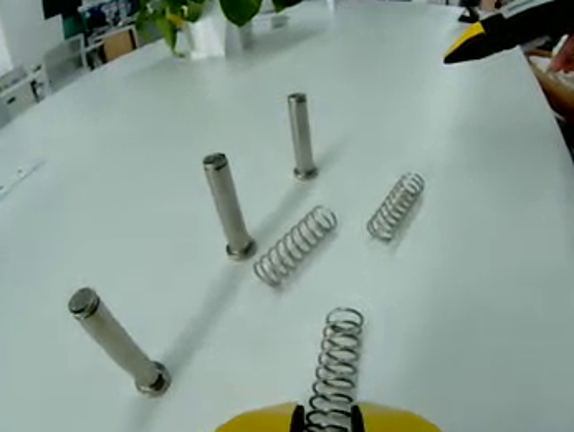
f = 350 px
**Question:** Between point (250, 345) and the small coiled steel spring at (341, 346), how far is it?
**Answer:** around 3.9 cm

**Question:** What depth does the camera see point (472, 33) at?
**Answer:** around 23.4 cm

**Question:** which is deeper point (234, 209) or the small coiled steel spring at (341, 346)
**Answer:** point (234, 209)

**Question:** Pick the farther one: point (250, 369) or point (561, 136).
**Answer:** point (561, 136)

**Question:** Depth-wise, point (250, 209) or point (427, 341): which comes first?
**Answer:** point (427, 341)

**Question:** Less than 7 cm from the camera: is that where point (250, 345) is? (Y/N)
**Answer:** N

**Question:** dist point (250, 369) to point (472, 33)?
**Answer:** around 29.1 cm

